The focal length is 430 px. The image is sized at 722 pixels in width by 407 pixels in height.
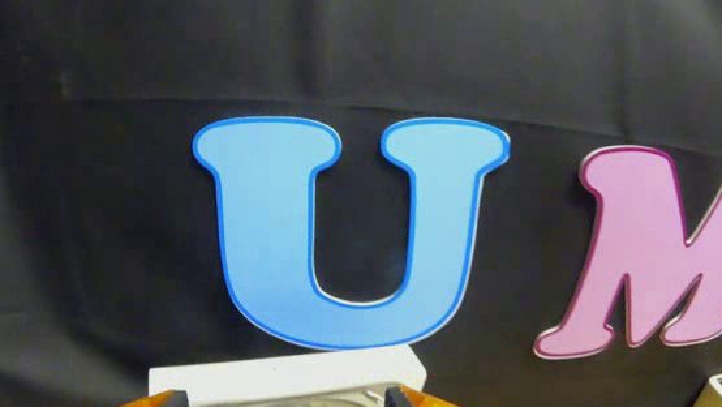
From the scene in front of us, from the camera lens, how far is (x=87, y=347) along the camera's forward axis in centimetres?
54.0

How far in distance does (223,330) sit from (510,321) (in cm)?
37.1

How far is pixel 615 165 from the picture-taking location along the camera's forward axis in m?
0.397

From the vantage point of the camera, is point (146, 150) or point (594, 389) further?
point (594, 389)

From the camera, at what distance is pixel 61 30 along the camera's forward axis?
1.355 feet

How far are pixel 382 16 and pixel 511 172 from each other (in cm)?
22.5

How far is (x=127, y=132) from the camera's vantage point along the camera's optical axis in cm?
44.6

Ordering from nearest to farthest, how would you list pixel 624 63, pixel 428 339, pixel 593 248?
1. pixel 624 63
2. pixel 593 248
3. pixel 428 339

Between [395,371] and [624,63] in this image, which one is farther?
[624,63]

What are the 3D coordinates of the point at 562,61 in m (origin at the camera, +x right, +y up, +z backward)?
(0.218, 0.166, -0.382)

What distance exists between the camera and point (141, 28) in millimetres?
412

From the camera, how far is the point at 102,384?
55.3 centimetres

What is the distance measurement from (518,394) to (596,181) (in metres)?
0.347

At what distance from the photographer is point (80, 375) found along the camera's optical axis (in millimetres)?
530

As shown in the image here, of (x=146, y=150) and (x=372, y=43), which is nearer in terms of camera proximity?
(x=372, y=43)

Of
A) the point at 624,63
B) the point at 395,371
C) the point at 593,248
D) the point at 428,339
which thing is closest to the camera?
the point at 395,371

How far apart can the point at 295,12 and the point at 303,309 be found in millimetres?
388

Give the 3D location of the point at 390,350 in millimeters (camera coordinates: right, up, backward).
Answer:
(28, -139, -333)

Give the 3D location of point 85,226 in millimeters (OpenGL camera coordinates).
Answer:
(-379, -35, -486)

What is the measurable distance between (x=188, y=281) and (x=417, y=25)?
0.439m

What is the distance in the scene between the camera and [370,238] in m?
0.456

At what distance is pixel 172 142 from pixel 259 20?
0.623ft

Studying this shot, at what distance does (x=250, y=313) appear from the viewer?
0.494m
